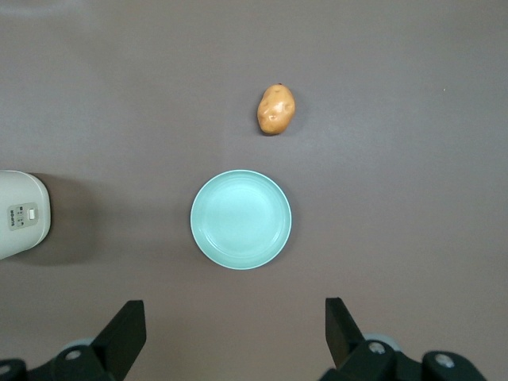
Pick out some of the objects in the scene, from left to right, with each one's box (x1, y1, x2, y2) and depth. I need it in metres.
turquoise plate: [190, 170, 291, 270]; 0.613 m
brown potato: [257, 83, 295, 134]; 0.553 m

